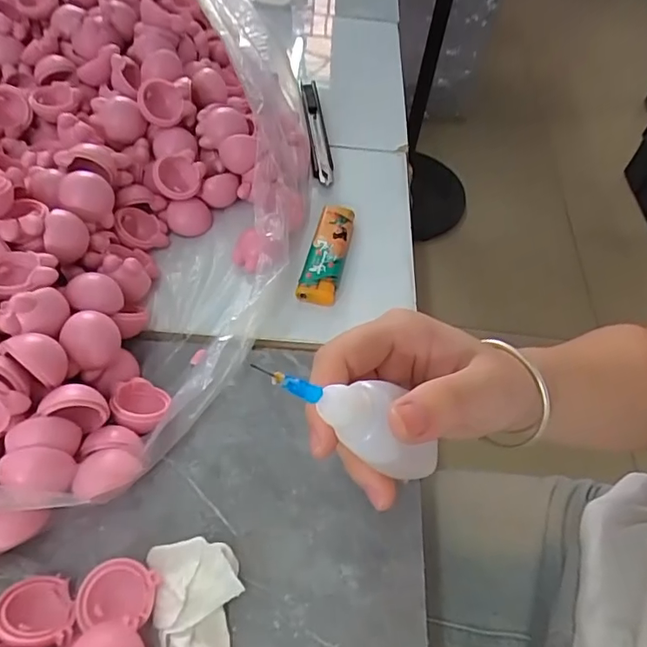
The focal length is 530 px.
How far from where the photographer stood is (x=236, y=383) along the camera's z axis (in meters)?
0.292

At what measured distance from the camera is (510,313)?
2192mm

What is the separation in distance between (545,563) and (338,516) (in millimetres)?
246

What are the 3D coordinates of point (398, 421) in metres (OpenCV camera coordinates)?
(0.027, 0.035, 0.192)

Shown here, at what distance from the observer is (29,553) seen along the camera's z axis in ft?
0.760

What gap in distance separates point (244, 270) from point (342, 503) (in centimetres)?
15.5

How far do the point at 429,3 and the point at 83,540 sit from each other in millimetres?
1695

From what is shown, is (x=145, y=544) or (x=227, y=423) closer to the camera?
(x=145, y=544)

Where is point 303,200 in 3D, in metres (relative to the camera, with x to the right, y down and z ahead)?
(-0.013, -0.082, 0.354)

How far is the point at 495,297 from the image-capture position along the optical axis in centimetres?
217.1

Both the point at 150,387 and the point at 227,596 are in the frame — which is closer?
the point at 227,596

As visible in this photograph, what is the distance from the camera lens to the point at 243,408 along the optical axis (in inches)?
11.16

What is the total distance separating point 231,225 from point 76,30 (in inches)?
6.94

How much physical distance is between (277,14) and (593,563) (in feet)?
1.906

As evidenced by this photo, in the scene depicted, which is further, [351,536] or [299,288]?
[299,288]

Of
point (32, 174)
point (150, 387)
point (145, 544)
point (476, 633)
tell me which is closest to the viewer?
point (145, 544)

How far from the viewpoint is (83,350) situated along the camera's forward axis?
255 mm

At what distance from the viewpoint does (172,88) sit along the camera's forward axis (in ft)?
1.106

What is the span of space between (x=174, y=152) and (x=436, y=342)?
0.211 meters

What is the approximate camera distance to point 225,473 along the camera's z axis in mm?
262

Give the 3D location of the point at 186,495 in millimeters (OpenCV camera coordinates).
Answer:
(-66, 83, 255)

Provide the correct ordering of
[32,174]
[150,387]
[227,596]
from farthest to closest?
1. [32,174]
2. [150,387]
3. [227,596]

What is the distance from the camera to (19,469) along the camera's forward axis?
0.216 m
